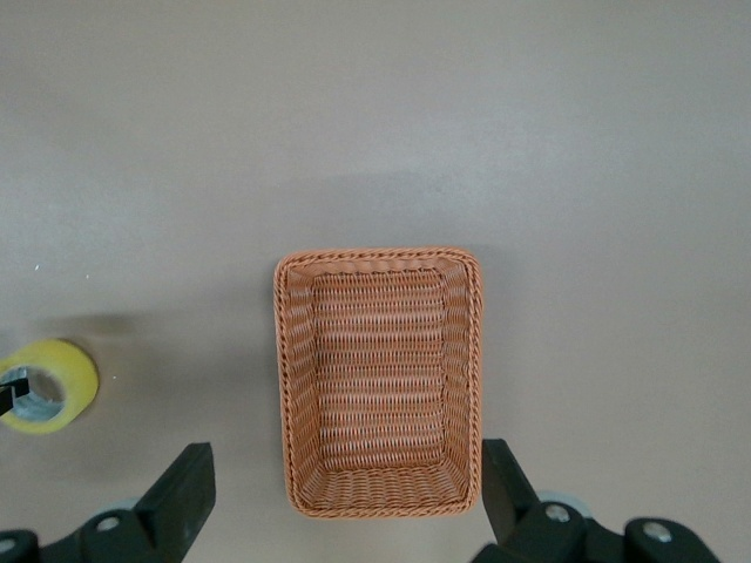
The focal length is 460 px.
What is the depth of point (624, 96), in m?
0.556
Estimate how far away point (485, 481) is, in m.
0.146
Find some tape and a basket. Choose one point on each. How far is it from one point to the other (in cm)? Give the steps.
Tape: pixel (61, 372), depth ≈ 56.7 cm
Basket: pixel (379, 327), depth ≈ 60.0 cm
Gap in the image plane ≈ 40.5 cm
Depth gap = 60.0 - 56.7 = 3.3 cm
Total distance = √(gap in the image plane² + depth gap²) = √(40.5² + 3.3²) = 40.6 cm
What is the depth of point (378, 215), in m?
0.583
